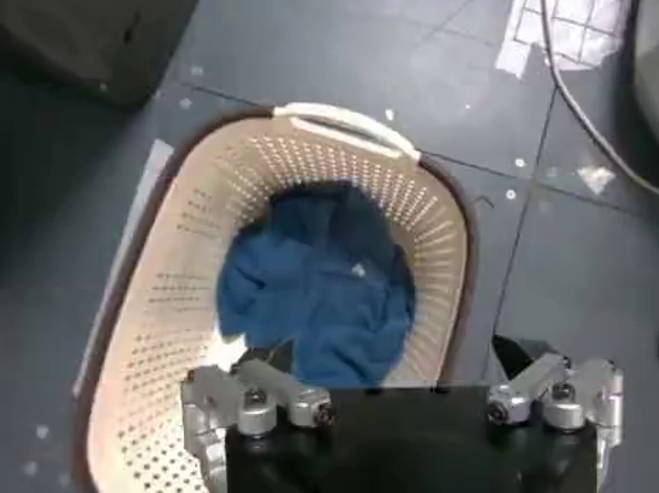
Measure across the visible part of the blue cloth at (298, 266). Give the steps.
Actual span ≈ 19.3 cm
Opposite edges: (240, 231), (406, 331)
Apparent span = √((406 − 240)² + (331 − 231)²) = 194 px
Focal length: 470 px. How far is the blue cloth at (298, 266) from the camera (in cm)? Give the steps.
Depth = focal length × actual span / apparent span = 470 × 19.3 / 194 = 46.8 cm
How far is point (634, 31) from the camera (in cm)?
47.2
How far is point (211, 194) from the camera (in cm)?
39.7
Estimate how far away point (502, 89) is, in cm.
47.6
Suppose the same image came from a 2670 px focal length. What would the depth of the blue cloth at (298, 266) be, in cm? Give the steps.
Depth = focal length × actual span / apparent span = 2670 × 19.3 / 194 = 265.6 cm
